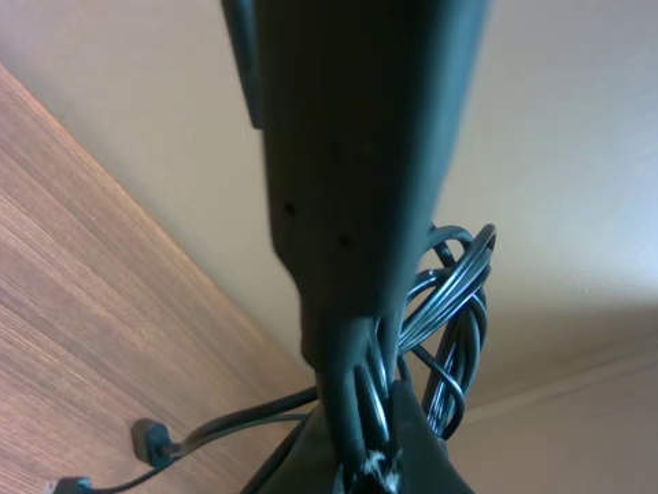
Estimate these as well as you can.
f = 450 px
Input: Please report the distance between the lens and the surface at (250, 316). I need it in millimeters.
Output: 744
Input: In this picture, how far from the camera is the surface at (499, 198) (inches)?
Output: 24.1
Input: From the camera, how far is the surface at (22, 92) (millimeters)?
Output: 518
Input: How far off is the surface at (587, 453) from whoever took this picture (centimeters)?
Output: 73.2
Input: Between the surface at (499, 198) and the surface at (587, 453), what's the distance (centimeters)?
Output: 49.5
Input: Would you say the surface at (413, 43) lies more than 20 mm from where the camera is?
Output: Yes.
